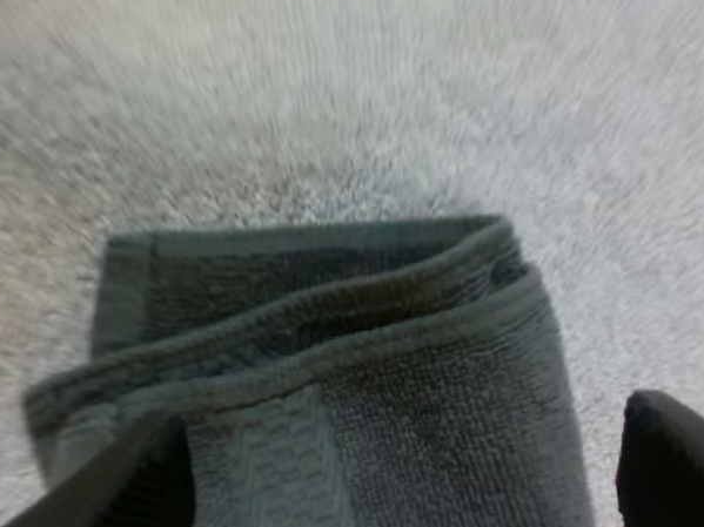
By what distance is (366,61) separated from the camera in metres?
0.208

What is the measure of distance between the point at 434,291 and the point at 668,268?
81 mm

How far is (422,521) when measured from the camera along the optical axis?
0.185m

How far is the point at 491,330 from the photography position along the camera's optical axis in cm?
18.0

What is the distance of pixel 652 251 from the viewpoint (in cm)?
21.4

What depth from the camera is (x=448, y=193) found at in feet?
0.688

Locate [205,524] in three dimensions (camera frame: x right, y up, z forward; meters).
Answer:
(-0.037, -0.067, 0.184)

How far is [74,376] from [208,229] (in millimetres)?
53

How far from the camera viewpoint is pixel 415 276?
0.600 feet

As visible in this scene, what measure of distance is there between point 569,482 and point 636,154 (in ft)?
0.324

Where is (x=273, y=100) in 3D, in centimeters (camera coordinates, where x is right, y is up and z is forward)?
(-2.2, 4.7, 20.6)

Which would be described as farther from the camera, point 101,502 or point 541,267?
point 541,267

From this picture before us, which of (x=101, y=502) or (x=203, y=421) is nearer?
(x=101, y=502)

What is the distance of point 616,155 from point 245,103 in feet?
0.361

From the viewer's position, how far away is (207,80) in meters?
0.205

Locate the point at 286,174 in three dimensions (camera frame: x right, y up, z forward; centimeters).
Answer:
(-1.9, 2.6, 20.7)

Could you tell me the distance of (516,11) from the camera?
21.1 cm

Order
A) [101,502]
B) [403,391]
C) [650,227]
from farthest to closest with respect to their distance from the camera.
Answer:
[650,227]
[403,391]
[101,502]

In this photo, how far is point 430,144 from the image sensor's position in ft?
0.687

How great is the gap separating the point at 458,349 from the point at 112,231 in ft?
0.334

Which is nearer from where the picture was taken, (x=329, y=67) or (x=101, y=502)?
(x=101, y=502)

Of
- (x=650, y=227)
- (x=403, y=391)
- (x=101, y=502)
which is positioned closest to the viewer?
(x=101, y=502)
